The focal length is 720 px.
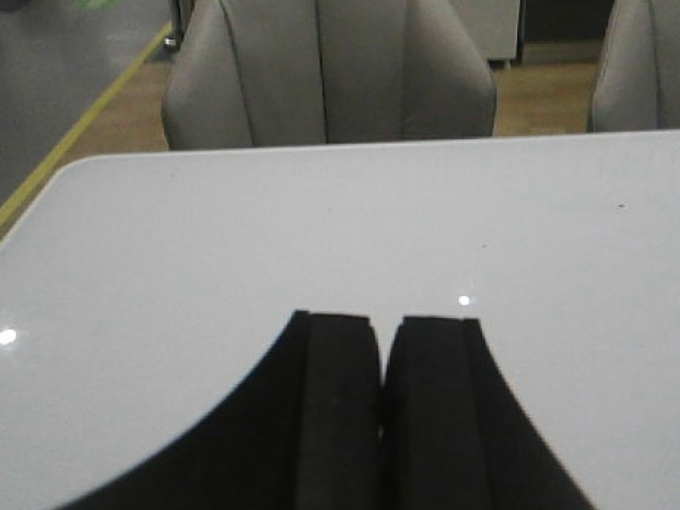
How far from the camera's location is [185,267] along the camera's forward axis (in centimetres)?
68.0

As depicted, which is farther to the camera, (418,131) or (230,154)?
(418,131)

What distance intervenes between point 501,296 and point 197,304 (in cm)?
26.1

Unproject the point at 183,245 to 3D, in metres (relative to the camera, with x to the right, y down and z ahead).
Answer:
(-0.151, -0.010, 0.713)

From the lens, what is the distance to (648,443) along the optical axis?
1.526 ft

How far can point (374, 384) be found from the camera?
98 millimetres

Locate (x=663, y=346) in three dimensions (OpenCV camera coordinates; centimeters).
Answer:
(24.6, 7.0, 54.2)

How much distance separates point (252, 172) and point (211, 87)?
0.873 ft

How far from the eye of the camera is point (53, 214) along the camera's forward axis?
0.784m

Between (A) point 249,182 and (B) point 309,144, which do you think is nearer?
(A) point 249,182

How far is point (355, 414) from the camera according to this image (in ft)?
0.300

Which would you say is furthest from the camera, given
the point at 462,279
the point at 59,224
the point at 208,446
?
the point at 59,224

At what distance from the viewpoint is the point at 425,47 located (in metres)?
1.063

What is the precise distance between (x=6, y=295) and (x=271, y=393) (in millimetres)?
635

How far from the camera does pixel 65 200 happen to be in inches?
31.83

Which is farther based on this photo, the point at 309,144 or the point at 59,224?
the point at 309,144

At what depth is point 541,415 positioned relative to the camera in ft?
1.615

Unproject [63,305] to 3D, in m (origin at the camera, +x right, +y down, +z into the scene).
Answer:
(-0.235, 0.042, 0.641)

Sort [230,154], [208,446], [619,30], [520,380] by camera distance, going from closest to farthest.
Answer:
[208,446], [520,380], [230,154], [619,30]

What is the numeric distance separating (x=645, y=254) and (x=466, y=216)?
0.576 feet

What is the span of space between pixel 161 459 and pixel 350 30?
1.089m

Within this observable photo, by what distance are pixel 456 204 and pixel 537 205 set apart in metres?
0.084

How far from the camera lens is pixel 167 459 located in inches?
3.12
